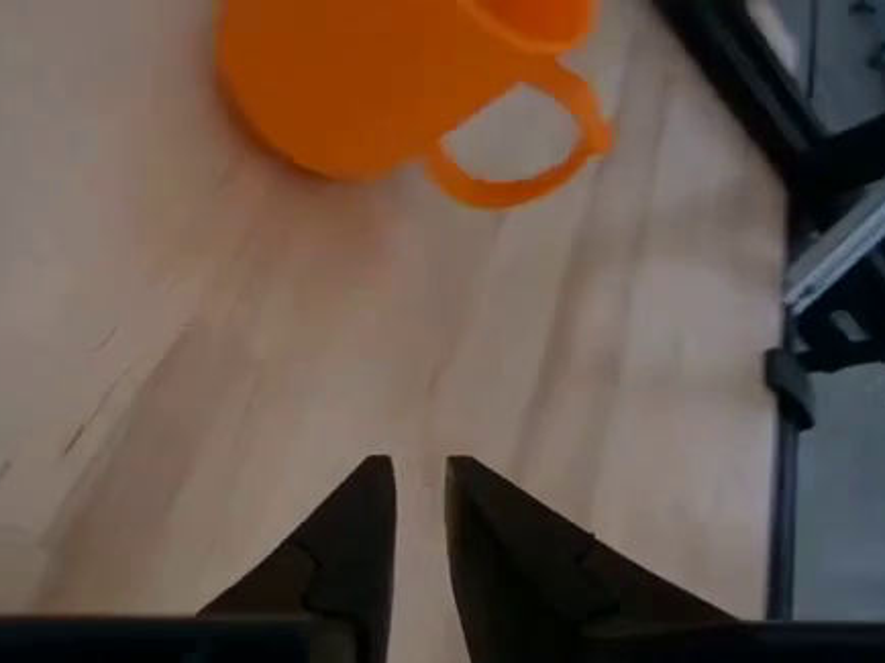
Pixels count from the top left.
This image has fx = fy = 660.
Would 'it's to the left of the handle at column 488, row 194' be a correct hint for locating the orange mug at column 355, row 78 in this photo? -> Yes
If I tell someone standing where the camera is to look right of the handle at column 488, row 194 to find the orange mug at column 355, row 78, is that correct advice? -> No
